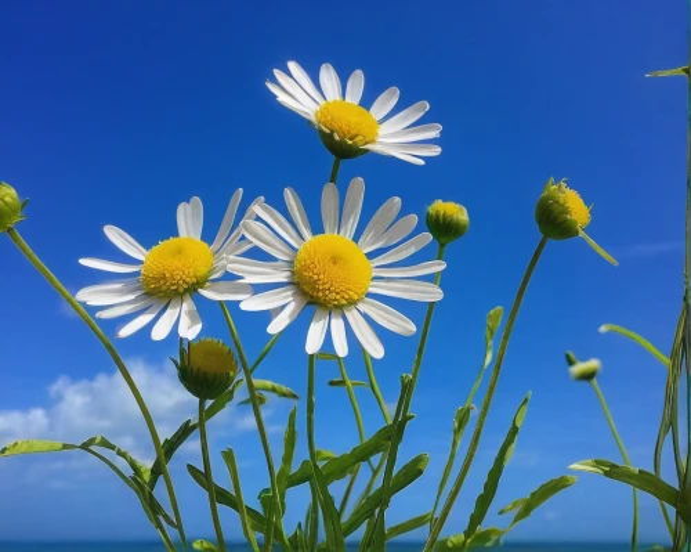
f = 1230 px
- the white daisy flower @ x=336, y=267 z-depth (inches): 9.5
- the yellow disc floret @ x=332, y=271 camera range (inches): 9.5
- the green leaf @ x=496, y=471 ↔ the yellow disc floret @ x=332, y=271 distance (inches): 2.2
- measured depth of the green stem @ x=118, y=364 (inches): 9.6
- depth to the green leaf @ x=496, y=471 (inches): 10.1
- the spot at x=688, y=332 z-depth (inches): 10.0
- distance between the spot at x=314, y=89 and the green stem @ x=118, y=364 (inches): 3.0
